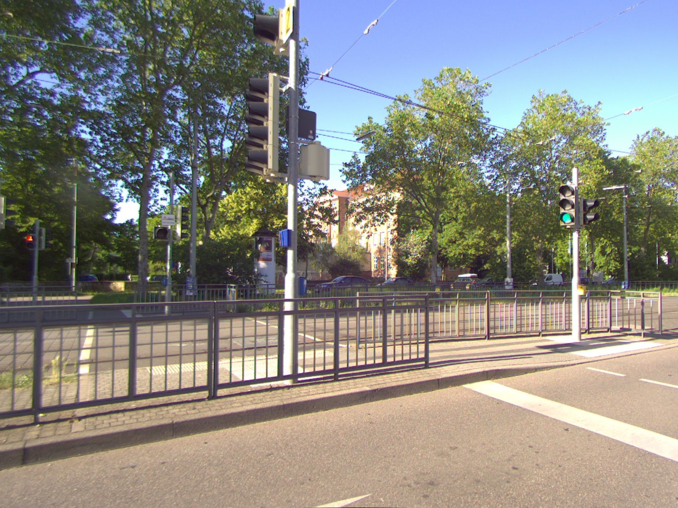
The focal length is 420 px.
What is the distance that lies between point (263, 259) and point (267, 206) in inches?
638

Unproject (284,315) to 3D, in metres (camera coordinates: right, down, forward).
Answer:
(-0.62, 0.67, 4.78)

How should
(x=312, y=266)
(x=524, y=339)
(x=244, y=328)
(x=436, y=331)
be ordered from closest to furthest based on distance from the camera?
1. (x=524, y=339)
2. (x=436, y=331)
3. (x=244, y=328)
4. (x=312, y=266)

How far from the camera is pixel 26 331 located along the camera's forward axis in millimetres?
9185

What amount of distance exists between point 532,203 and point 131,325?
110 ft

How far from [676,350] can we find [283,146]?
299 inches

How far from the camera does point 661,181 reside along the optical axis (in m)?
50.6

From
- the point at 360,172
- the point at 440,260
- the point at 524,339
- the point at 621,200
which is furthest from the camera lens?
the point at 440,260

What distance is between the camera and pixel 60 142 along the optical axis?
19686 millimetres

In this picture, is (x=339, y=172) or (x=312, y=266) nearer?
(x=339, y=172)

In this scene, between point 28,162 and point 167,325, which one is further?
point 28,162

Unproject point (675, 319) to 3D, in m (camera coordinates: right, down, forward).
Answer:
(9.45, 1.77, 11.31)

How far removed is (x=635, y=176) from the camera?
4233 cm

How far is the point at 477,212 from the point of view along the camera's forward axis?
4453 centimetres

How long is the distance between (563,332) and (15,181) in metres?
41.1

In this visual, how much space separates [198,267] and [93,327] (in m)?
12.0

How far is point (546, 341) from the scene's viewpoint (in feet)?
25.0

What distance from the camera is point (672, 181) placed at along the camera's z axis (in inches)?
1822

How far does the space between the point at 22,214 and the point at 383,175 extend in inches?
1122

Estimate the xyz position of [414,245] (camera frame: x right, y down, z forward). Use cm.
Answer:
(964, -105, 5261)

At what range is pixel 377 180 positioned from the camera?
3333 centimetres

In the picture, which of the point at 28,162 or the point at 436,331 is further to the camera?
the point at 28,162

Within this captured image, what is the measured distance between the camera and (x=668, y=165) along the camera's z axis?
45366 millimetres
